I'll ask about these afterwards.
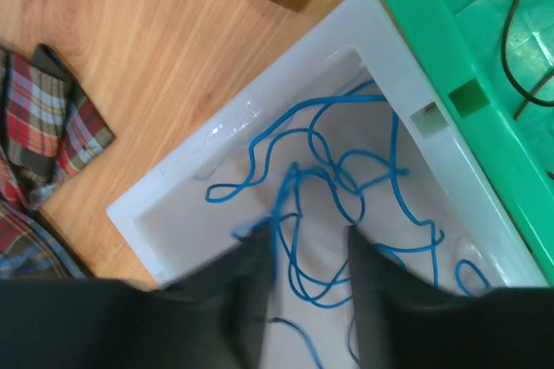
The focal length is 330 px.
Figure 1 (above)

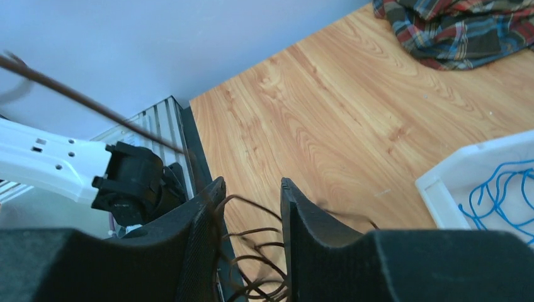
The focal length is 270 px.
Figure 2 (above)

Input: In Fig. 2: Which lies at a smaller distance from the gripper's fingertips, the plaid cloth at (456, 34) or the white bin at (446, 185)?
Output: the white bin
